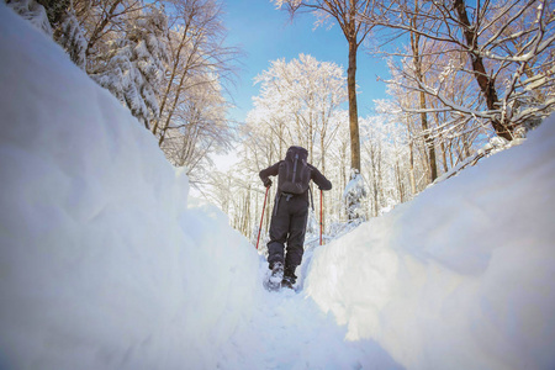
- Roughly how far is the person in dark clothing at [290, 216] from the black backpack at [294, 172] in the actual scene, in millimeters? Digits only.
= 555
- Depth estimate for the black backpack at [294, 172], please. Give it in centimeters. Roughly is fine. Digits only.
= 293
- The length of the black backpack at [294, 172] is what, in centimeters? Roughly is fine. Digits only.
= 54
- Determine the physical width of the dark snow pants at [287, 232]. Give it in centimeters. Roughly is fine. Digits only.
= 40
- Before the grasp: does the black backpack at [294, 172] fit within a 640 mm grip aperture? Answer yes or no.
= yes
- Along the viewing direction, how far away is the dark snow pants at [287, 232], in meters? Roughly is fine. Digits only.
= 3.00
